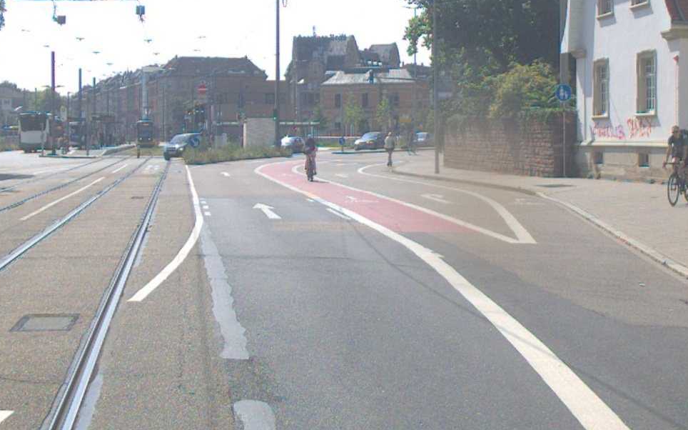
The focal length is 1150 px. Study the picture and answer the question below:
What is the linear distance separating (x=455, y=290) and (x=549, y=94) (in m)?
34.7

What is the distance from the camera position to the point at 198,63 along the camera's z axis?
222ft

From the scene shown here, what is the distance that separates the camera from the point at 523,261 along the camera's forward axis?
14954mm

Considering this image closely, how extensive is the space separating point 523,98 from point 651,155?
11732 mm

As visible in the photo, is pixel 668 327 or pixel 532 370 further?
pixel 668 327

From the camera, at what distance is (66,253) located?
569 inches

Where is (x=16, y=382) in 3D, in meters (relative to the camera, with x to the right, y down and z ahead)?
(-2.01, 0.98, 7.14)

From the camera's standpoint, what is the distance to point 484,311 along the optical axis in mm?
10570

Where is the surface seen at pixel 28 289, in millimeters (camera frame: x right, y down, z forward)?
(-3056, 683, 11202)

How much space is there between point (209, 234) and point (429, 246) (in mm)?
3269

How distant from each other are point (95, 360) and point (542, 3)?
47.2 m

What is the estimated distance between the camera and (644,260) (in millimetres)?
15872

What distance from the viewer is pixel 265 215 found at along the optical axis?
70.6 ft

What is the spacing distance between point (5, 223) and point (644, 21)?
22924 mm

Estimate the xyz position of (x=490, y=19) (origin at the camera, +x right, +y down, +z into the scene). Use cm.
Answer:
(684, -865, 5319)

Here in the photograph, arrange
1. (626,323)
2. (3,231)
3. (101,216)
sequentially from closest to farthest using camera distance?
(626,323) < (3,231) < (101,216)

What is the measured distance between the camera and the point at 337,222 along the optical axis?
20139 mm

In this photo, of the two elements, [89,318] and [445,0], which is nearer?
[89,318]

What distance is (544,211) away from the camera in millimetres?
24164

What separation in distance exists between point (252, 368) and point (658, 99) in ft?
95.4

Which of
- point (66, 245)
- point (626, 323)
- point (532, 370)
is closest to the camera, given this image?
point (532, 370)

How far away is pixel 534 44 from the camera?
1962 inches

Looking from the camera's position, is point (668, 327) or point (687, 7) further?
point (687, 7)
